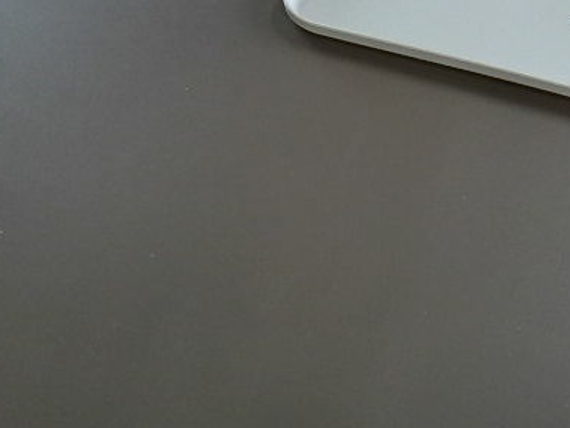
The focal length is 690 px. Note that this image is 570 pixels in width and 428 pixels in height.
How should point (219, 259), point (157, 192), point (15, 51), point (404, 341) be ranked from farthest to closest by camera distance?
point (15, 51)
point (157, 192)
point (219, 259)
point (404, 341)

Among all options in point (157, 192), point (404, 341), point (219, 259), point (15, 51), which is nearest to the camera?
point (404, 341)

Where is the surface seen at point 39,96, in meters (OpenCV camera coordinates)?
(-0.152, -0.073, 0.437)

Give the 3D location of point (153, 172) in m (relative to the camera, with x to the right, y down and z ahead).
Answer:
(-0.075, -0.024, 0.400)

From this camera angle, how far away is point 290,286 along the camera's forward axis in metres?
0.35

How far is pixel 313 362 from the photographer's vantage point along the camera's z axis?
12.98 inches

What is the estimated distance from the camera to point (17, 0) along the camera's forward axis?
1.612ft

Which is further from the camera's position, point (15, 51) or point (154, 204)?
point (15, 51)

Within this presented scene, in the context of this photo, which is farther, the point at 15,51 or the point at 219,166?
the point at 15,51

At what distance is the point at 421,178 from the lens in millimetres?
390

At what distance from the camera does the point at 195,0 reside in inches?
19.11

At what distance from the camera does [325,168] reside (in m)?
0.40

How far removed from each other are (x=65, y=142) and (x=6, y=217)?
0.06 m

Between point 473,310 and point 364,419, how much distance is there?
7.9cm

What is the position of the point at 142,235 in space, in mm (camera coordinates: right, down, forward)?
(-76, 12, 375)

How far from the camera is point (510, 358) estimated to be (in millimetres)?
327

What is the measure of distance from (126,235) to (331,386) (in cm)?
13.8

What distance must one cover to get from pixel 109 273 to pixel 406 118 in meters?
0.19

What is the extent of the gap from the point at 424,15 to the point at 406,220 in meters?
0.17

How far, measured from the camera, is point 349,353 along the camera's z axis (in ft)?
1.09

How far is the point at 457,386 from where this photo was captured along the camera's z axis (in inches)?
12.59

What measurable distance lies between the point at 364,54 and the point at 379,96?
3.9cm

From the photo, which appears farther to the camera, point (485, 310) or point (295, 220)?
point (295, 220)
